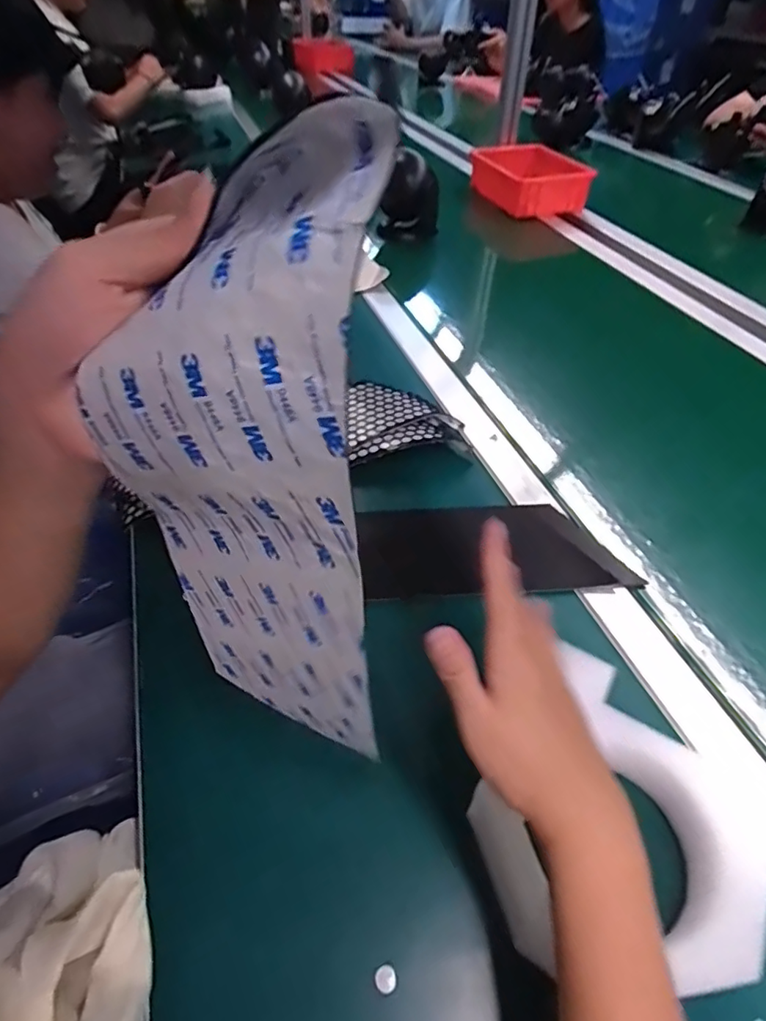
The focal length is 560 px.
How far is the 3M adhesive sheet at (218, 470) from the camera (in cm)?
22.6
